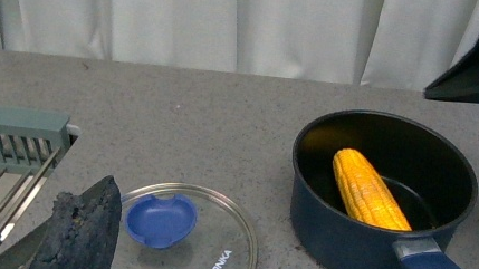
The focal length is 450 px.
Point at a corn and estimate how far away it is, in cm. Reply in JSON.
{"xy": [367, 199], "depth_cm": 41.2}
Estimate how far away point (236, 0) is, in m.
0.647
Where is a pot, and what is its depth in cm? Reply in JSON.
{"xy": [430, 176], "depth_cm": 47.3}
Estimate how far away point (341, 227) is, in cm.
36.8
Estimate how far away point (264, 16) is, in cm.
66.7
